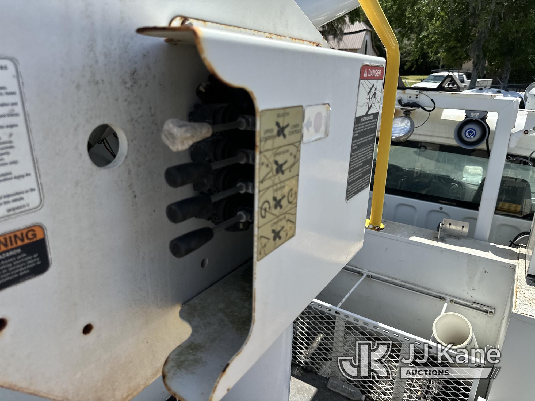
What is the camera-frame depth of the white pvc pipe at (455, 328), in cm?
252.3
